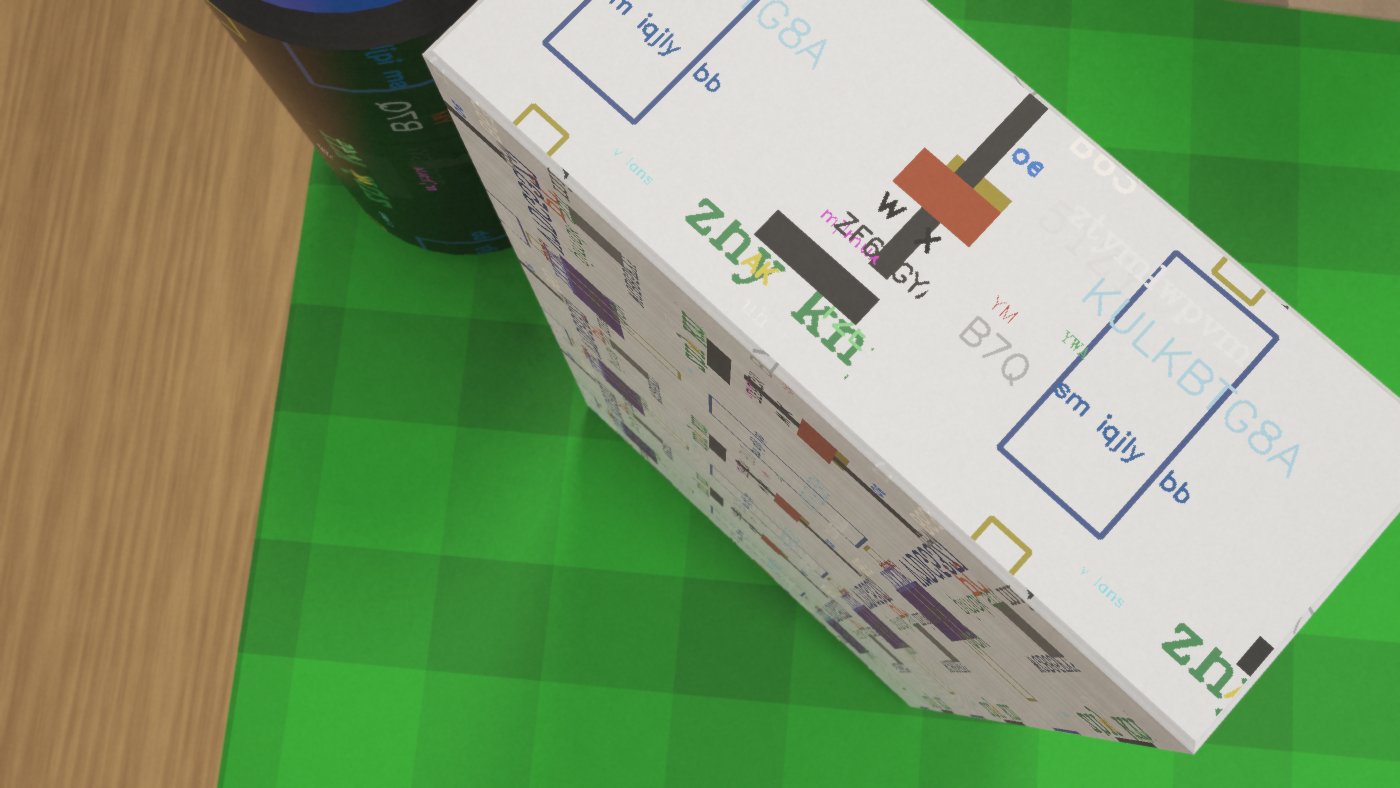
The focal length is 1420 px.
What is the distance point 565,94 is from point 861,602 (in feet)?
0.352

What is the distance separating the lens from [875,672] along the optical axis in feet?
0.952

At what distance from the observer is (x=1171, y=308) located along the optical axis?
12.6cm

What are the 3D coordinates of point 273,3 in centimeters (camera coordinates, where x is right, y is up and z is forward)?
(-6.0, 5.5, 19.9)

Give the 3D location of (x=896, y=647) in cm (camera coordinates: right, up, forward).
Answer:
(3.1, -4.0, 22.5)

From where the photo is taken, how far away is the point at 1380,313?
0.308m

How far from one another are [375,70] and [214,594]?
980mm

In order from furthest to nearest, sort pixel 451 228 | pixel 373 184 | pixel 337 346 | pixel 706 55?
pixel 337 346
pixel 451 228
pixel 373 184
pixel 706 55

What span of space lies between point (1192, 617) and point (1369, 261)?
22.2cm

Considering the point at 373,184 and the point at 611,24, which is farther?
the point at 373,184

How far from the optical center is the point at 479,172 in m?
0.162

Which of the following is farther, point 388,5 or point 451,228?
point 451,228

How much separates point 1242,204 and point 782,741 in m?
0.154

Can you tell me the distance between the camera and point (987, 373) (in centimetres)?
12.5

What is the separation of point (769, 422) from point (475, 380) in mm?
169

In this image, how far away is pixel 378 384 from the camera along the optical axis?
30.7 cm

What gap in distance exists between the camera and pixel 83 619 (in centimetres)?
110.9

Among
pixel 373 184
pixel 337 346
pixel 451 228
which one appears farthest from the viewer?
pixel 337 346

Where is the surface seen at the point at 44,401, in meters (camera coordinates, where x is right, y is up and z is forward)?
(-0.528, -0.006, 1.142)

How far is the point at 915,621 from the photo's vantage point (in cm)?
18.4

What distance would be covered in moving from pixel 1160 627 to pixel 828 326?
38mm

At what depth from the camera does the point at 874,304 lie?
126 millimetres

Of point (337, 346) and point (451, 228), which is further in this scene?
point (337, 346)
